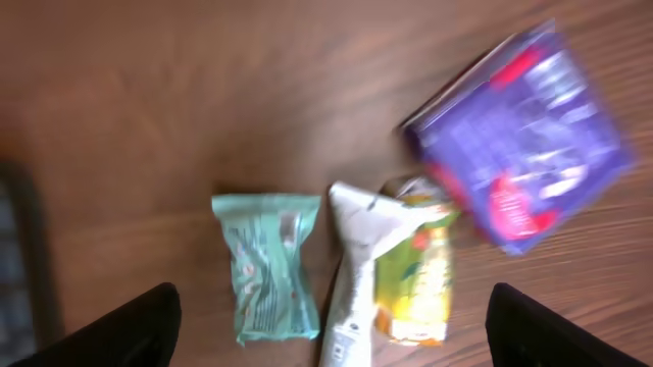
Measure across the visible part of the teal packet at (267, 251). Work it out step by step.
Physical size: about 11.8 cm
Endpoints: (266, 195), (269, 340)
Size in the image = sqrt((269 - 266)^2 + (340 - 195)^2) = 145 px
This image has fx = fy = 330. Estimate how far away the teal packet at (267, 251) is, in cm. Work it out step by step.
Depth = focal length * physical size / size in the image = 330 * 11.8 / 145 = 26.9 cm
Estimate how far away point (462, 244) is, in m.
0.305
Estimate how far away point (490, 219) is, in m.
0.243
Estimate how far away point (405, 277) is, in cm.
26.5
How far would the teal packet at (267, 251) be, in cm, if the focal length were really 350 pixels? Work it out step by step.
Depth = focal length * physical size / size in the image = 350 * 11.8 / 145 = 28.5 cm
